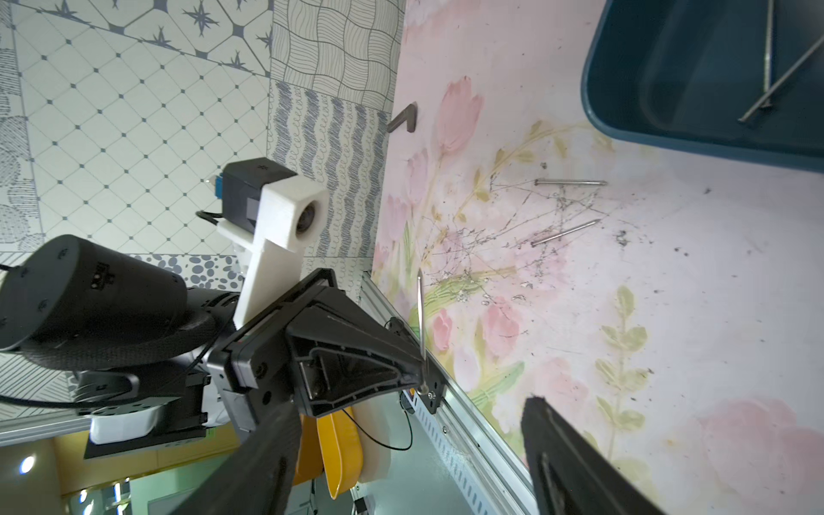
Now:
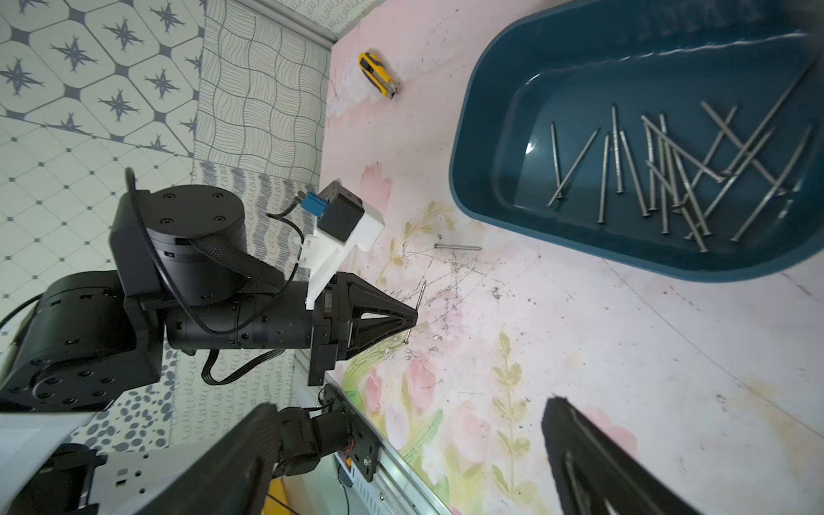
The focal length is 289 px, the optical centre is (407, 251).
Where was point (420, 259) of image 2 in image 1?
[513, 193]
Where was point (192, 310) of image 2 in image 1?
moved
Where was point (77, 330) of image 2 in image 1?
moved
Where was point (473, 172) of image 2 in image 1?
[619, 70]
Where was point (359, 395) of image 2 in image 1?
[425, 333]
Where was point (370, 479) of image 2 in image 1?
[433, 412]
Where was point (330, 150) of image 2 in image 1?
[407, 69]
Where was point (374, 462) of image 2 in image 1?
[438, 397]
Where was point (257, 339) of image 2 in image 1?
moved
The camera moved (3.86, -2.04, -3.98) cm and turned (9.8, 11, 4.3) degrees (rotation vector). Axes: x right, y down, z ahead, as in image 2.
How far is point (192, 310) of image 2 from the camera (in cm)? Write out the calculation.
Match in image 1: it moved, so can't triangulate
Depth ≈ 20.8 cm
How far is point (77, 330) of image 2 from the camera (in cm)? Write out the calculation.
Match in image 1: it moved, so can't triangulate
Depth ≈ 18.6 cm
